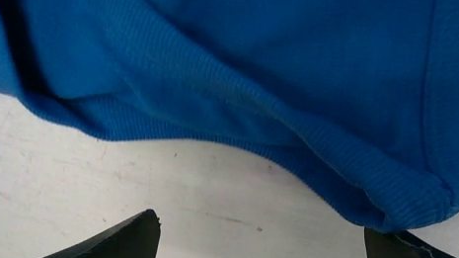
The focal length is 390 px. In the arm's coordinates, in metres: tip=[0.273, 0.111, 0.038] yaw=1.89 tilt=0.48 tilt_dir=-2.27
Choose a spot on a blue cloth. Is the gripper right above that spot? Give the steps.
Blue cloth: pixel (337, 56)
Going straight down, the gripper lands at: (278, 188)
Gap right in the picture ≈ 0.022 m
Gap up in the picture ≈ 0.059 m
Picture right, in the arm's axes = (cos(yaw), sin(yaw)) = (cos(1.89), sin(1.89)) = (-0.314, 0.949)
Picture up, in the arm's axes = (-sin(yaw), cos(yaw)) = (-0.949, -0.314)
Move = gap right · picture right + gap up · picture up = 0.022 · (-0.314, 0.949) + 0.059 · (-0.949, -0.314) = (-0.063, 0.002) m
Target = tip + move = (0.273, 0.111) + (-0.063, 0.002) = (0.210, 0.113) m
Distance to move = √((-0.063)² + 0.002²) = 0.063 m
Lined up (within 0.02 m)? 0.063 ≥ 0.02, so no
